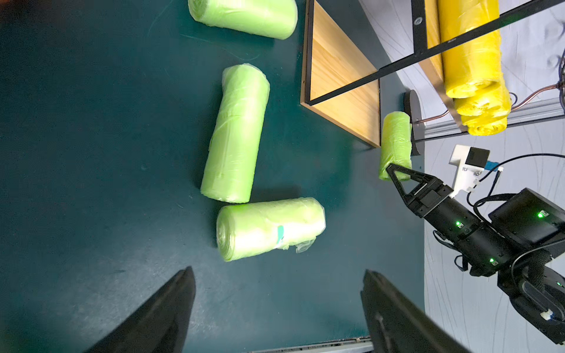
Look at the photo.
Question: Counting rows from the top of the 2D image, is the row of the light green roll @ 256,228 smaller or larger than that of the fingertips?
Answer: smaller

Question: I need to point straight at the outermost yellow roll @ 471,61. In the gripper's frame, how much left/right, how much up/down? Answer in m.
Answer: 0.201 right; 0.090 up

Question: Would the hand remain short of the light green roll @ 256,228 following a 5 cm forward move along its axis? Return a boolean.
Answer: true

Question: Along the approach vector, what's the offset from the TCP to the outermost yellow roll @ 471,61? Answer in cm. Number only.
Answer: 17.0

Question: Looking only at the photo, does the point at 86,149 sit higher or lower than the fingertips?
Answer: higher

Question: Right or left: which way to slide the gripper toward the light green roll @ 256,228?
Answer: left

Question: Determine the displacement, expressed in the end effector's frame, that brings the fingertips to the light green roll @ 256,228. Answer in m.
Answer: 0.024 left; 0.052 down; 0.093 forward

